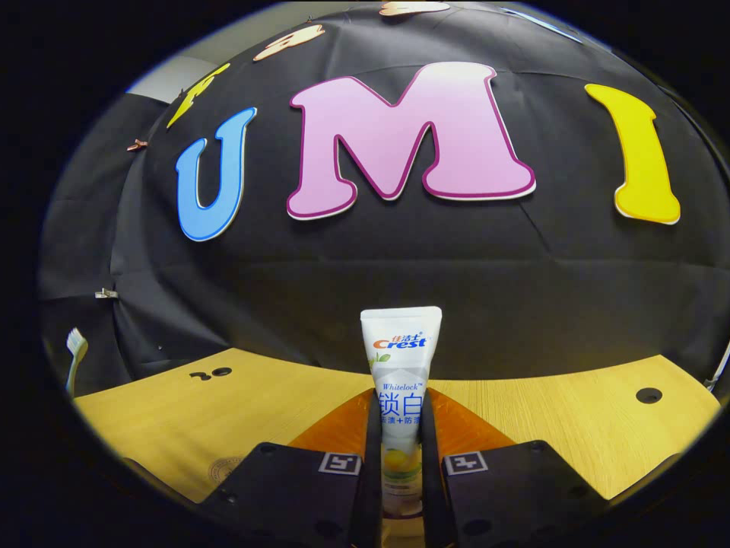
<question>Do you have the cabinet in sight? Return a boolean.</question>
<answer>false</answer>
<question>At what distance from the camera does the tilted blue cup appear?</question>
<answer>This image doesn't seem to have a tilted blue cup in it.</answer>
